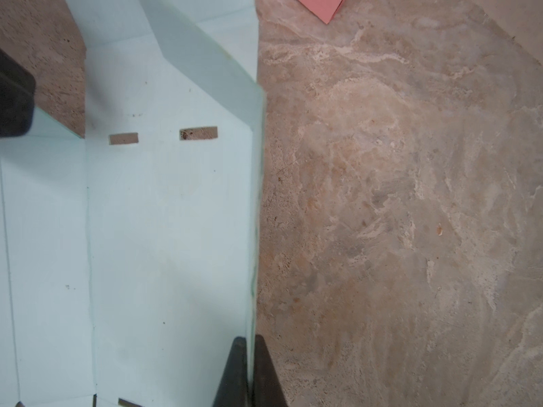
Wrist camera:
**Distance of pixel <80, 328> relative to pixel <14, 107>?
A: 21 centimetres
B: 66 centimetres
C: 12 centimetres
D: 37 centimetres**
C

**Which is at less depth: pixel <80, 328> or pixel <232, 385>?
A: pixel <232, 385>
B: pixel <80, 328>**
A

**From this vantage point, how far off is pixel <419, 280>?
A: 23 centimetres
B: 88 centimetres
C: 45 centimetres
D: 171 centimetres**
A

**how far away is pixel <211, 277> from pixel <419, 280>
A: 35 centimetres
B: 21 centimetres**
B

**Can you tell how far pixel <32, 185> is from the camera?
A: 17 centimetres
B: 11 centimetres**
B

